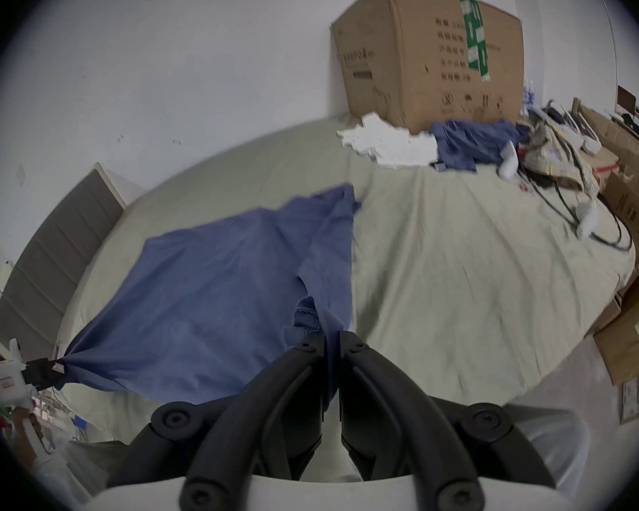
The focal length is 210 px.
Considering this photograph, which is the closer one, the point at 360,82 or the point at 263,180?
the point at 263,180

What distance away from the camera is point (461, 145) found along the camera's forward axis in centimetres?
40.6

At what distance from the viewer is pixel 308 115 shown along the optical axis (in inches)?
37.00

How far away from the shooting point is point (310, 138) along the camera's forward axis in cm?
72.4

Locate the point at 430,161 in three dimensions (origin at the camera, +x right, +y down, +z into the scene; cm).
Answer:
(26.2, -22.4, 43.1)

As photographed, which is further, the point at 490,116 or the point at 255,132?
the point at 255,132

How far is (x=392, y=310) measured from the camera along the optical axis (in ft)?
0.797

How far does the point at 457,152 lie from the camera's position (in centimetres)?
41.7

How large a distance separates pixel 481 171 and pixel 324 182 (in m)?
0.381

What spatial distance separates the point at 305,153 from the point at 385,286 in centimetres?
51.9

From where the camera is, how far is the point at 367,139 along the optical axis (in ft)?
1.759

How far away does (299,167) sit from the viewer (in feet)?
1.836

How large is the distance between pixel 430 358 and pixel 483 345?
0.067 metres

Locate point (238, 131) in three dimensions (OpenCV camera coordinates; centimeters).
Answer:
(-42.3, -62.9, 93.3)

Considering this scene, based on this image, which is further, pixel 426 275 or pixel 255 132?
pixel 255 132

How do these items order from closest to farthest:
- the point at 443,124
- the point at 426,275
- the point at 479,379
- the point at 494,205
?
the point at 479,379, the point at 426,275, the point at 494,205, the point at 443,124

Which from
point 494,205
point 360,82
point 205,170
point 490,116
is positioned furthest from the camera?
point 205,170

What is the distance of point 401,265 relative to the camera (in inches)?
11.07

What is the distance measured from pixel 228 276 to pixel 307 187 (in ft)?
0.863

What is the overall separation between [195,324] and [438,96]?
757 millimetres

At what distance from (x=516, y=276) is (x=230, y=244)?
0.489 m

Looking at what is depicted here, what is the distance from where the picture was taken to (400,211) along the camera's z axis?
352 millimetres

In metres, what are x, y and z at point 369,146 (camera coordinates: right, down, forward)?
(0.134, -0.295, 0.516)
